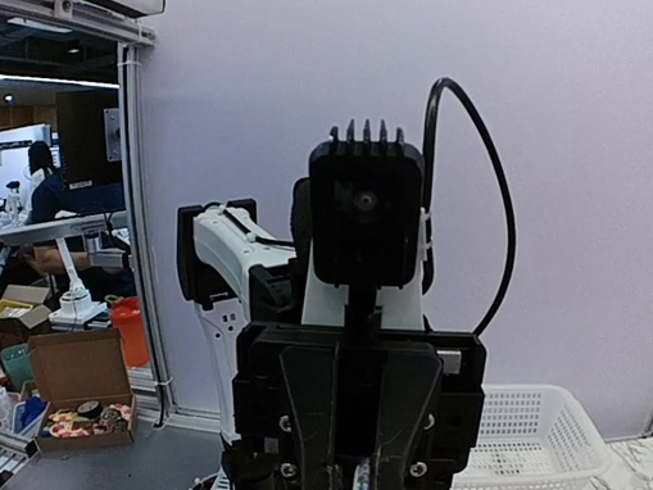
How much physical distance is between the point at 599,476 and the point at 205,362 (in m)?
0.753

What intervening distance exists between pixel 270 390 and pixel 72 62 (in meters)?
5.713

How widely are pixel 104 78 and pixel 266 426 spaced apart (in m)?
5.493

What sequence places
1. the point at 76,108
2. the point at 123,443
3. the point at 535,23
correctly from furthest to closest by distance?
the point at 76,108
the point at 123,443
the point at 535,23

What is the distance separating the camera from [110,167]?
84.5 cm

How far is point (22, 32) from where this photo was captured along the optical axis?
375.7 cm

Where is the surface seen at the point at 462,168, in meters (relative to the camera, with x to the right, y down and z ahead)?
(0.211, -0.120, 0.661)

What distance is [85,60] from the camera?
175.34 inches

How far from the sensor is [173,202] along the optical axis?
2.429 ft

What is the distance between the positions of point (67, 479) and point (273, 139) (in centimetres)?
68.4

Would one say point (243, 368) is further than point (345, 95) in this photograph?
No

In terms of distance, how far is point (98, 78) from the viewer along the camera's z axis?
4.546 metres

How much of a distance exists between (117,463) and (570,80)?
1001 mm

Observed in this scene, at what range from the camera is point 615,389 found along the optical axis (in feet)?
2.336

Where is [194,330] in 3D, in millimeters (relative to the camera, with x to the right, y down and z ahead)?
(-247, 158, 792)

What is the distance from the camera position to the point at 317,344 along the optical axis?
0.519 feet

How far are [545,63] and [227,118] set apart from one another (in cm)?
51.8

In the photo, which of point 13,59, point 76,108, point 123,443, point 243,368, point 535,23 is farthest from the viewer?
point 13,59

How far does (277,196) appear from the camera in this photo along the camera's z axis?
712 millimetres

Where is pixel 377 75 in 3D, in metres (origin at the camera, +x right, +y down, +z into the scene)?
(0.077, -0.261, 0.642)

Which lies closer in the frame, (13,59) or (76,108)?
(76,108)

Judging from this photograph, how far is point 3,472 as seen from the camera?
57.8 cm

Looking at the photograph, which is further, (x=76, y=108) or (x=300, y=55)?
(x=76, y=108)
